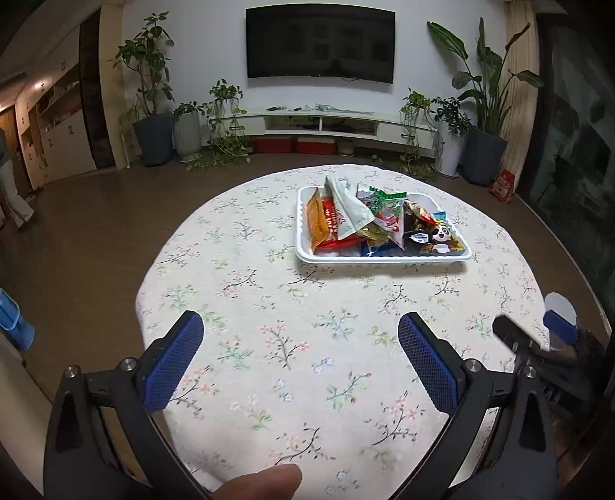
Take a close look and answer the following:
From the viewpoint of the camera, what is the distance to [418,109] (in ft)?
6.259

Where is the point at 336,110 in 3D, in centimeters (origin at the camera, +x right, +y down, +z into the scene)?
(33.3, -126.8, 191.4)

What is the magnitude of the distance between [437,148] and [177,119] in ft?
8.675

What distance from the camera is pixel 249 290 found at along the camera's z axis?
0.949 ft

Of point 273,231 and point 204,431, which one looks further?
point 273,231

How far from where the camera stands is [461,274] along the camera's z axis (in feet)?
0.956

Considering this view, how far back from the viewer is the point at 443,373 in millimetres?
64

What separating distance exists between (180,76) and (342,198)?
2.498 meters

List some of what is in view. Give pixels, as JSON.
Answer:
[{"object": "white snack tray", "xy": [380, 259]}]

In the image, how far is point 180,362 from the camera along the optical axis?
0.081 meters

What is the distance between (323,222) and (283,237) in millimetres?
73

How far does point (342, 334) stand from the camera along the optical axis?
9.57 inches

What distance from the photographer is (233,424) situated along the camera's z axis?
0.160 meters

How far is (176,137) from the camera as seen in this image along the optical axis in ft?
6.383

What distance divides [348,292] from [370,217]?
0.097 m

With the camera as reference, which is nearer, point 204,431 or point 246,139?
point 204,431

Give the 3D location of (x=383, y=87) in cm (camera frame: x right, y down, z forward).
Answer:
(78.3, -151.8, 177.4)

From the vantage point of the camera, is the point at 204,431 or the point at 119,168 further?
the point at 119,168
